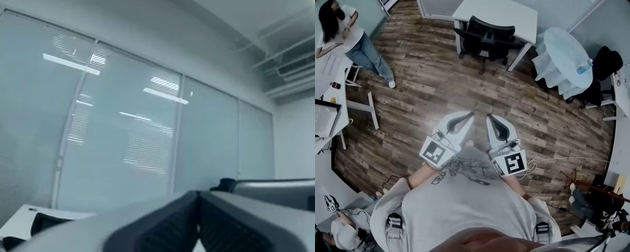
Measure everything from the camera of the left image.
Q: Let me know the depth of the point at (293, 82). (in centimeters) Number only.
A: 235.0
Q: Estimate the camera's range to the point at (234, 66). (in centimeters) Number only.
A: 265.1
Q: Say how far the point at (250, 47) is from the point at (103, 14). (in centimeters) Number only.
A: 266.5
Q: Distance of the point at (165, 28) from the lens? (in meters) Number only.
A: 2.135
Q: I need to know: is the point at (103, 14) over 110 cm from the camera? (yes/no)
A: Yes.
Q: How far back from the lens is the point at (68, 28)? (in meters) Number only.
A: 1.596
